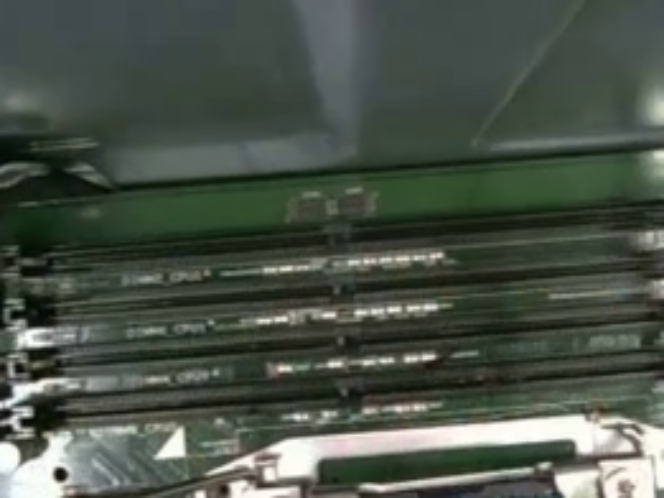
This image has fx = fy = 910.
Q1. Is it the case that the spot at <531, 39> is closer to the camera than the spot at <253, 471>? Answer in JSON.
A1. {"result": true}

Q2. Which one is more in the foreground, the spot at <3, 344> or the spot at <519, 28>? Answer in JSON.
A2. {"result": "spot at <519, 28>"}

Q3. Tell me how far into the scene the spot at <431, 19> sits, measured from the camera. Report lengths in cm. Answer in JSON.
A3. {"result_cm": 9.5}

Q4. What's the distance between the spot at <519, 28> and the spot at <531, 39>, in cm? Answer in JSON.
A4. {"result_cm": 0.5}

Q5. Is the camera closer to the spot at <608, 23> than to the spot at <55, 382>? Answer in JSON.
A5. {"result": true}

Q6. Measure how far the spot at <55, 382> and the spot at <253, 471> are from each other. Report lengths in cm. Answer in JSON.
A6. {"result_cm": 4.4}

